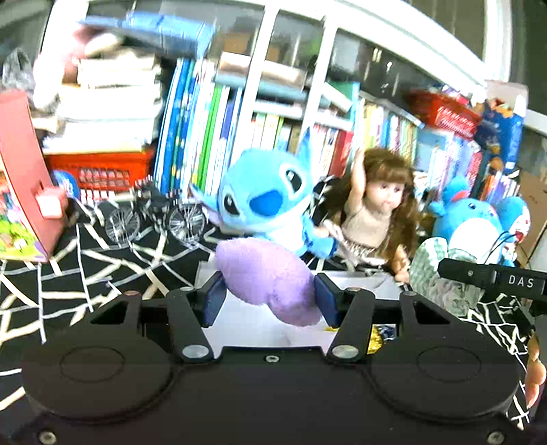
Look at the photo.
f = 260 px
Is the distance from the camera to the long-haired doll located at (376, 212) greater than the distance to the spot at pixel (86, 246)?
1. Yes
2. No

1

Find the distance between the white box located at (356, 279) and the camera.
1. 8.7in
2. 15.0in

2

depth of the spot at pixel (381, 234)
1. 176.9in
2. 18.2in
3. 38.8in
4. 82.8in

2

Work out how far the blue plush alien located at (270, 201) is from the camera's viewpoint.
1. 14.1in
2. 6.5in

1

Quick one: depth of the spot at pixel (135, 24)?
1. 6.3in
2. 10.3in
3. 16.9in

2

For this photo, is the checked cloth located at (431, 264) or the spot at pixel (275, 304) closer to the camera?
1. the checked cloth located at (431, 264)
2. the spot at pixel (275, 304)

2

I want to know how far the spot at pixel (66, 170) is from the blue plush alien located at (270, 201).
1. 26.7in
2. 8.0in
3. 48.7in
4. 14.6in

4

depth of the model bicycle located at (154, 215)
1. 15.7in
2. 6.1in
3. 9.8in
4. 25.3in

1

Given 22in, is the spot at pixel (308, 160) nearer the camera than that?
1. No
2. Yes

2

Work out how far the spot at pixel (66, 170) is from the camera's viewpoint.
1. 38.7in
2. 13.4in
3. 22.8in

2

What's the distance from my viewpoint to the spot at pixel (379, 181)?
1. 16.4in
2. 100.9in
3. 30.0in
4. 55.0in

1

